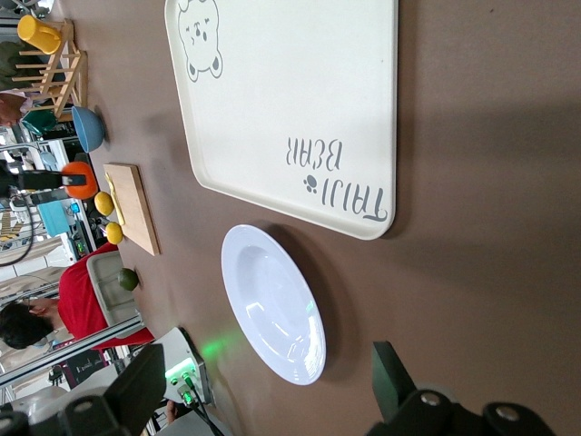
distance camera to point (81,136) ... 103.0 centimeters
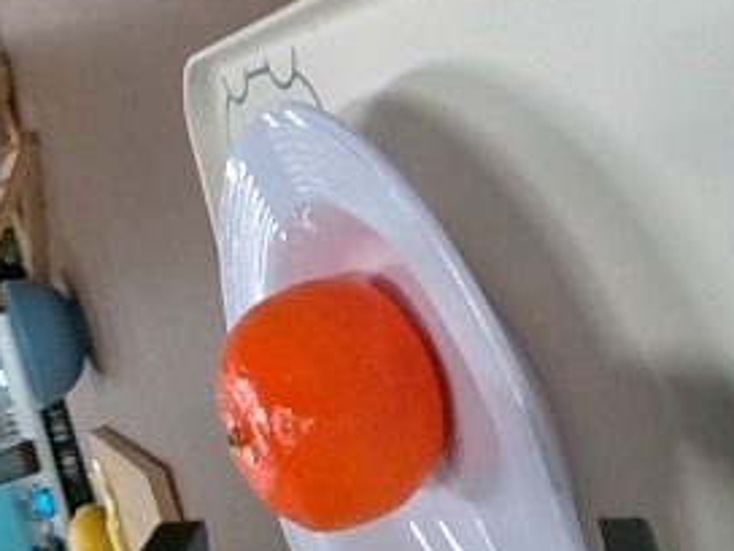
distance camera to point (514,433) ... 21.3 centimeters
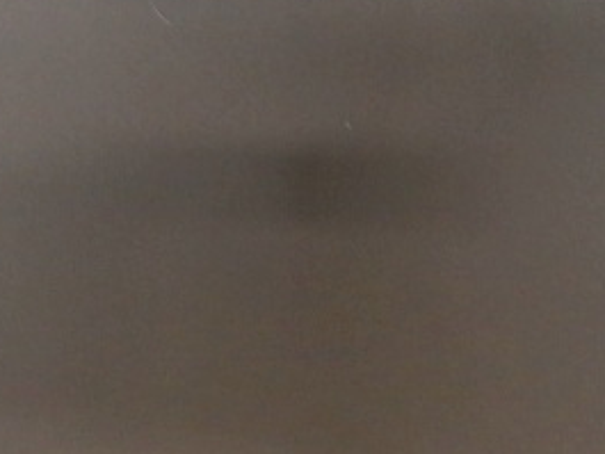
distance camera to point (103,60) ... 40.0 centimeters
